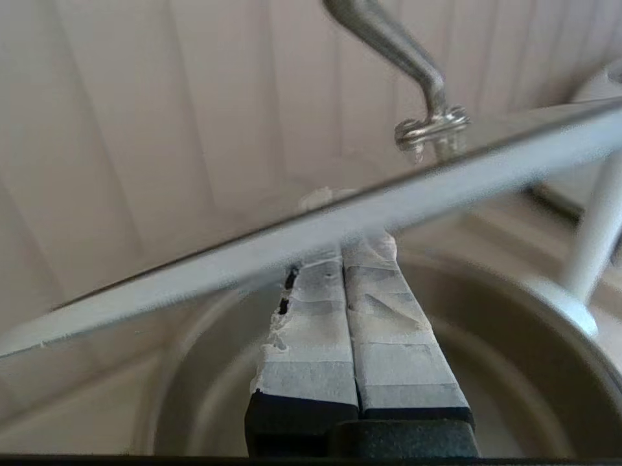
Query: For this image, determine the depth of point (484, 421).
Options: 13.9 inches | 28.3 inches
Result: 13.9 inches
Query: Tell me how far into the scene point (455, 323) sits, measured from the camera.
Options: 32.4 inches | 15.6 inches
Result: 15.6 inches
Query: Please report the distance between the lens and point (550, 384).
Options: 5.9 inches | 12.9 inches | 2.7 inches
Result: 12.9 inches
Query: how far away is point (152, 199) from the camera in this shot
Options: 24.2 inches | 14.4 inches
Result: 14.4 inches
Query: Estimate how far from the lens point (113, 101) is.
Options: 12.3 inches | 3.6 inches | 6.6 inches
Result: 12.3 inches
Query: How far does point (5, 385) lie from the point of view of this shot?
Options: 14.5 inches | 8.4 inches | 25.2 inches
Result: 14.5 inches
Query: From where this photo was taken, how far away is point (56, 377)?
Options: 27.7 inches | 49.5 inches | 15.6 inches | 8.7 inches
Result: 15.6 inches
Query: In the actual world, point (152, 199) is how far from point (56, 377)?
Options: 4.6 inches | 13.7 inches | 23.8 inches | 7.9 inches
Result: 7.9 inches
